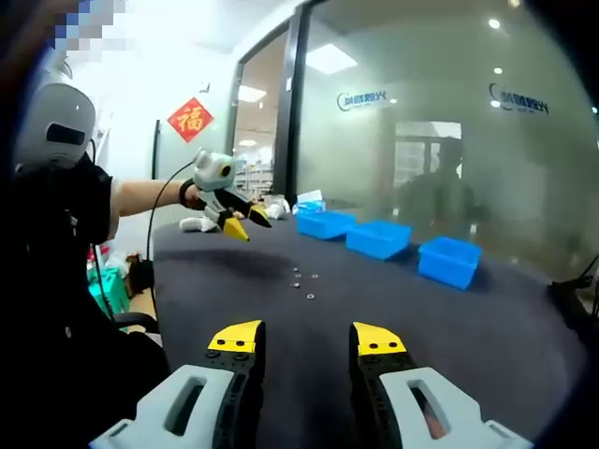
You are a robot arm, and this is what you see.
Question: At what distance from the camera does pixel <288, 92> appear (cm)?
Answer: 90.6

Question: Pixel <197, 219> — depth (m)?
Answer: 0.549

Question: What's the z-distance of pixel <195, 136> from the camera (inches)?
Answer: 55.7

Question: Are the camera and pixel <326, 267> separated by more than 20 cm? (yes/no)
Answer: yes

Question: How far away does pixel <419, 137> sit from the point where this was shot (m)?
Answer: 0.542

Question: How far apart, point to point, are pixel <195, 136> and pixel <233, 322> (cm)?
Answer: 180.5

